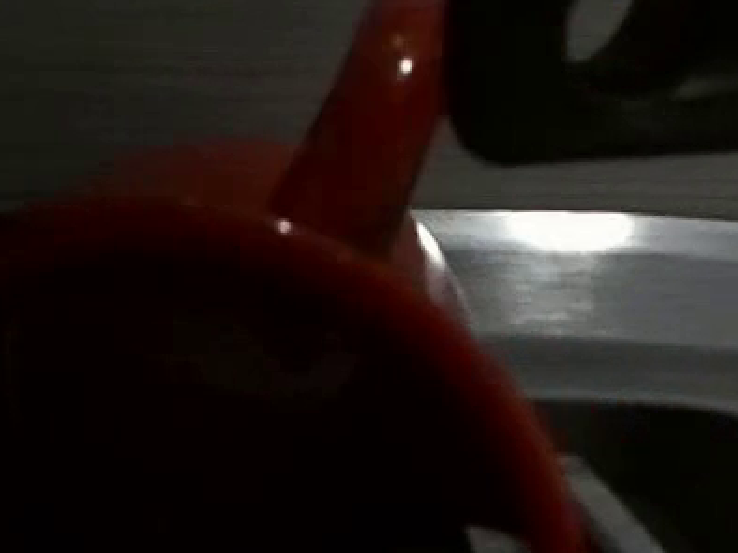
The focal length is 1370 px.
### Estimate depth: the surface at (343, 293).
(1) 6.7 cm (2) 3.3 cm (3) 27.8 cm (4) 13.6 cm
(4)

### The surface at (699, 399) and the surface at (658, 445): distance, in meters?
0.013 m

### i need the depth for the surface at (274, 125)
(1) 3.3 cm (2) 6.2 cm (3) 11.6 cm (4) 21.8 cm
(4)

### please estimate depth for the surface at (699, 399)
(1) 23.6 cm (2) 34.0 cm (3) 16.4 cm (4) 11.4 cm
(1)

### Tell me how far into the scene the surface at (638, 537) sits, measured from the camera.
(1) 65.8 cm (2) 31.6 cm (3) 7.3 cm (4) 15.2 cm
(4)

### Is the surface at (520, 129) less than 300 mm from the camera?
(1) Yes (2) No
(1)

